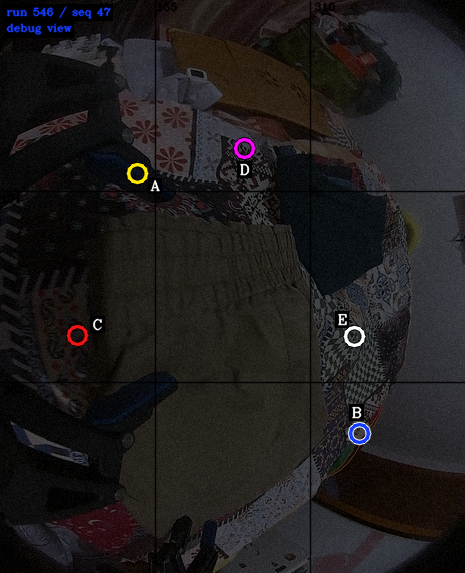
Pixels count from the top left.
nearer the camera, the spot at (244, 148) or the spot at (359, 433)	the spot at (244, 148)
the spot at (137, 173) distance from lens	7 centimetres
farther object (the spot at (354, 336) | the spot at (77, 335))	the spot at (354, 336)
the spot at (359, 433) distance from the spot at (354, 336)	37 centimetres
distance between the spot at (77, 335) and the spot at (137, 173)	9 centimetres
